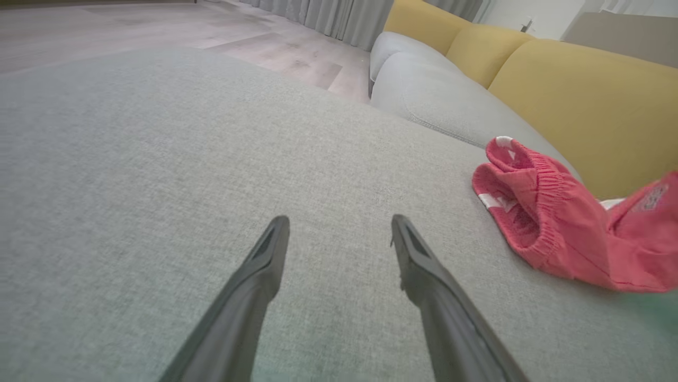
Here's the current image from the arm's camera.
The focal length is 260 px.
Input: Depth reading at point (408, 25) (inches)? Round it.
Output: 96
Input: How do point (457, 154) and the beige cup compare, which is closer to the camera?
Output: not in the image
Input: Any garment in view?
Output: yep
